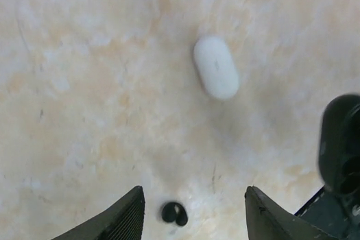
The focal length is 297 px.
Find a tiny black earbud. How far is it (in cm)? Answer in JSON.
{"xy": [173, 214], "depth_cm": 28.1}
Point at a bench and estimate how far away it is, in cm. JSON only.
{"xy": [37, 94], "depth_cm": 24.6}
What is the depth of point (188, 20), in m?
0.313
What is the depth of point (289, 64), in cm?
36.9
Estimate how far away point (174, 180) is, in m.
0.293
